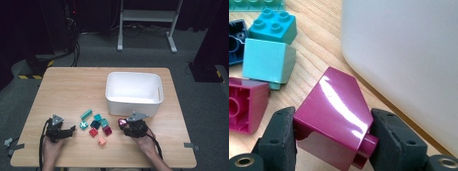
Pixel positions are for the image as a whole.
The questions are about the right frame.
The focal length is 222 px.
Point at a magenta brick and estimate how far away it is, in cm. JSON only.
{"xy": [335, 119], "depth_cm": 9.3}
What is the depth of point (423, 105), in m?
0.127
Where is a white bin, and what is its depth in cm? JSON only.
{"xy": [446, 73], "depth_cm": 10.4}
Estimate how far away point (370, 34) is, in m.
0.133
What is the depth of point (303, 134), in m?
0.097
